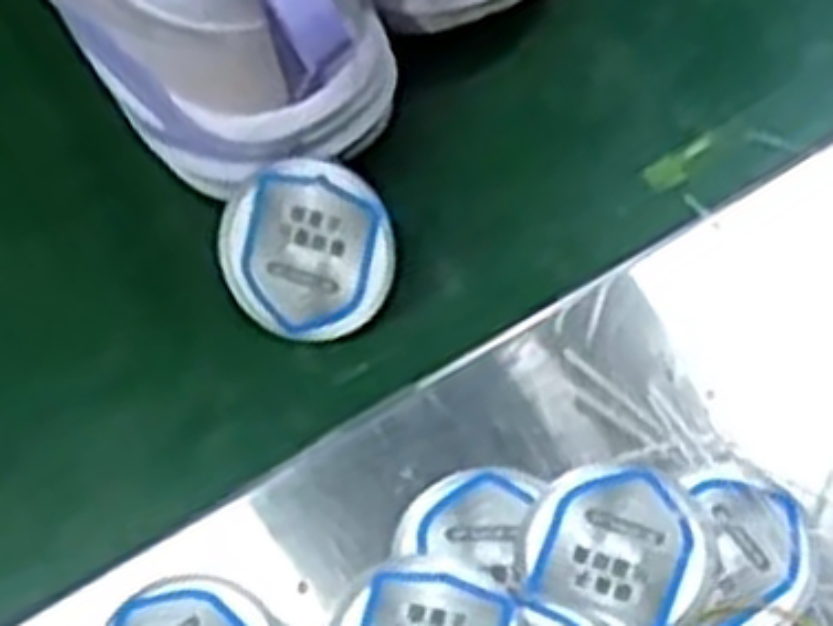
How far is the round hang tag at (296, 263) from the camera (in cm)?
45.4
